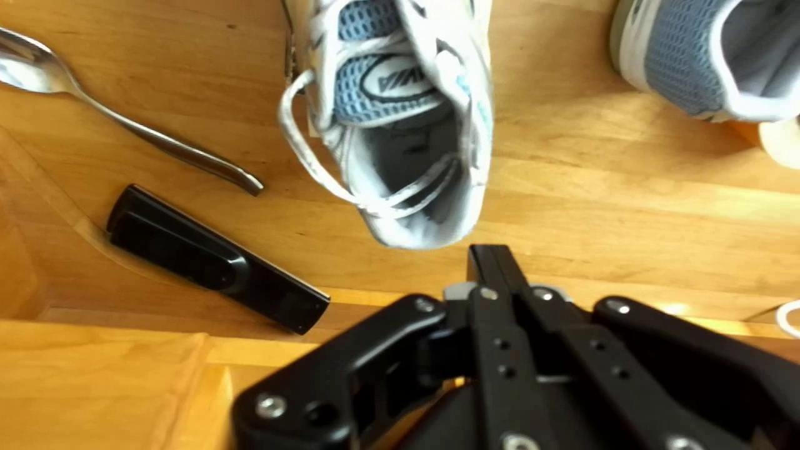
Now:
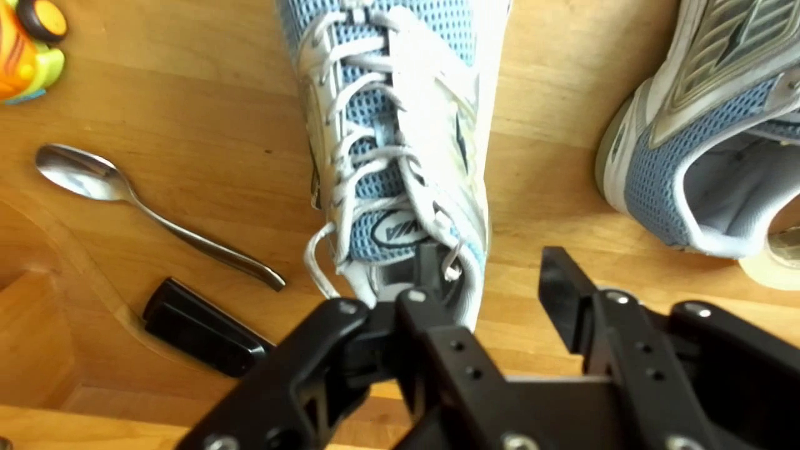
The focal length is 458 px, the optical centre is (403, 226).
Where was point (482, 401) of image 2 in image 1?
on the gripper
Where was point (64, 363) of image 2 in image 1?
[26, 283]
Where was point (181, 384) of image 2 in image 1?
[160, 301]
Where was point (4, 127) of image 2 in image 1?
out of view
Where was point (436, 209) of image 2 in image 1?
[440, 48]
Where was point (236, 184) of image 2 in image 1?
[196, 69]
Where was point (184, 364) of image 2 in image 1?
[160, 280]
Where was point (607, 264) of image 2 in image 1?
[614, 152]
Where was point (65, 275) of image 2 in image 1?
[10, 185]
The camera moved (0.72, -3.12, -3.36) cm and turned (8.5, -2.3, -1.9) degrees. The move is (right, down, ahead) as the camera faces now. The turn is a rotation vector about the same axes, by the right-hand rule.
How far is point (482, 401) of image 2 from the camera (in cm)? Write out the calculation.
Match in image 1: it moves with the camera, so can't triangulate
Depth: about 7.9 cm
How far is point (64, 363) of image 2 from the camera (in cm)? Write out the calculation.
Match in image 1: (26, 283)
Lens distortion: small
Corrected for the turn = (26, 283) rotated by (-8.5, 2.3, 1.9) degrees = (43, 338)
Disparity in y = 338 - 363 = -25 px
Pixels from centre = 338 - 226 = 112 px
Depth = (focal length * move down - pixels from centre * move ahead) / disparity = (458 * (-3.12) - 112 * (-3.36)) / (-25) = (-1428.96 - (-376.32)) / (-25) = -1052.64 / (-25) = 42.1 cm
